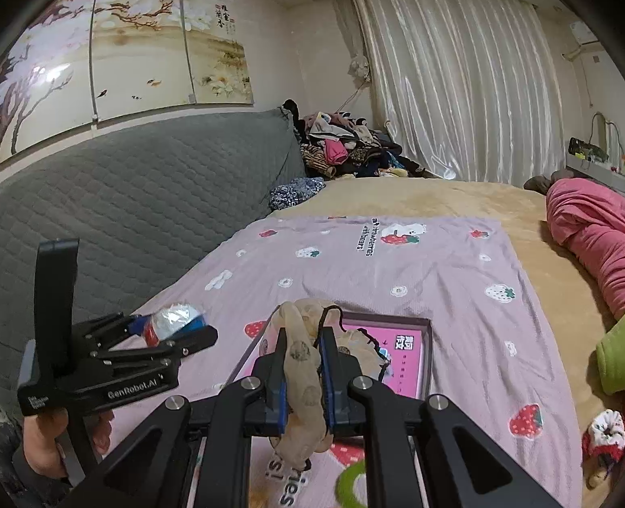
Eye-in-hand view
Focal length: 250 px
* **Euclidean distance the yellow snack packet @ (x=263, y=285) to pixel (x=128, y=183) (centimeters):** No yellow snack packet in view.
